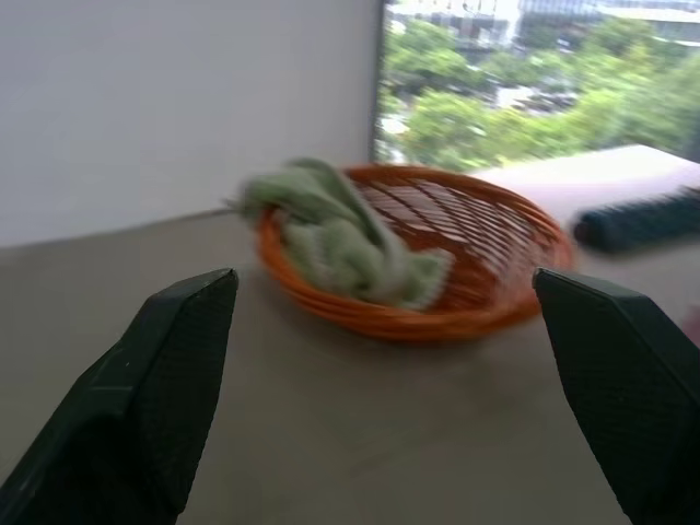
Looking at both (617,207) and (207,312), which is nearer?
(207,312)

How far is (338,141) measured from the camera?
0.67 metres

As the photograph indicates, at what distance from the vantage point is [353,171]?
42.9 cm

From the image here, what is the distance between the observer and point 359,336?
12.27 inches

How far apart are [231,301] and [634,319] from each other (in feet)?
0.26

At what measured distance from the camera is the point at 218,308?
0.293 ft

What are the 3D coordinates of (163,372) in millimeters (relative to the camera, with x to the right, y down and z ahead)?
(-28, 17, 65)

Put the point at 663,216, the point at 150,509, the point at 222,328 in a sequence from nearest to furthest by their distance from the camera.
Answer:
the point at 150,509 → the point at 222,328 → the point at 663,216

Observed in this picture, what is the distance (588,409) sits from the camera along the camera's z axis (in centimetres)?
8.1

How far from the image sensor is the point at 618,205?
51.2 cm

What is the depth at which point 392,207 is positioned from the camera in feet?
1.42

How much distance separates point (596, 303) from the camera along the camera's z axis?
7.9 cm

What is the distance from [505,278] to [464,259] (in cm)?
4.1

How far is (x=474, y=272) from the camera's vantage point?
38.0 cm

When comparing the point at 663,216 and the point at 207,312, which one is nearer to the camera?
the point at 207,312

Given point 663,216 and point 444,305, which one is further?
point 663,216

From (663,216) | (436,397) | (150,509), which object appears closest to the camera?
(150,509)

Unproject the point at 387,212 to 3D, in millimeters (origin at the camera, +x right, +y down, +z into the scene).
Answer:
(38, -51, 432)

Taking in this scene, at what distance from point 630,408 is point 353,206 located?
27.9 centimetres

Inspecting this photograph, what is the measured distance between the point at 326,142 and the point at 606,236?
403 mm

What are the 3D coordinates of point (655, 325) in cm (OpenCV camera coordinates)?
(5.0, 1.0, 7.0)

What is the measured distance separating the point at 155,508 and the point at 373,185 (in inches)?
15.34

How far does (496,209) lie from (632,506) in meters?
0.35
